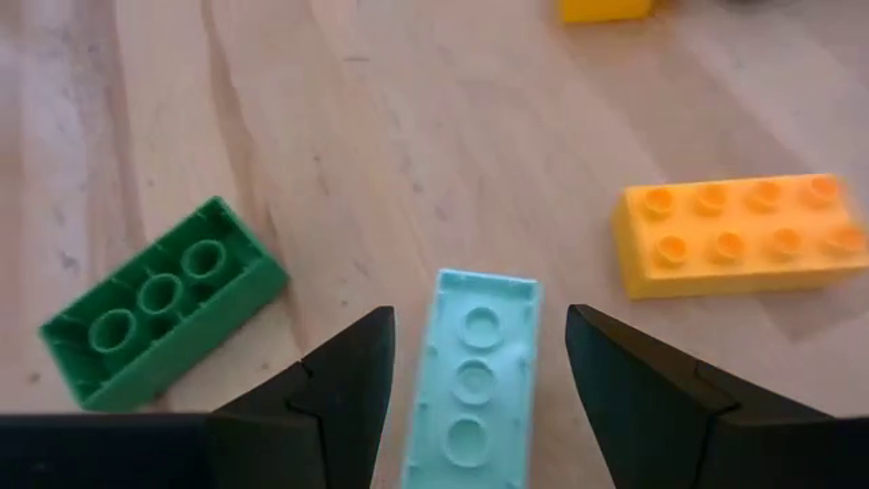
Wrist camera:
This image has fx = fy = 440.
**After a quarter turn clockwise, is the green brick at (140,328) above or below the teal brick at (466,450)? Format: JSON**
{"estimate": "above"}

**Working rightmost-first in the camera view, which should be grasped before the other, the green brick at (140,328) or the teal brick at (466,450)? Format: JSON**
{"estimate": "the teal brick"}

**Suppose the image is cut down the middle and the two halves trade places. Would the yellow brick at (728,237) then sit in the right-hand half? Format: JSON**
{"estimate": "no"}

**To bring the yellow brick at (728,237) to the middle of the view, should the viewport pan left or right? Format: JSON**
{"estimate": "right"}

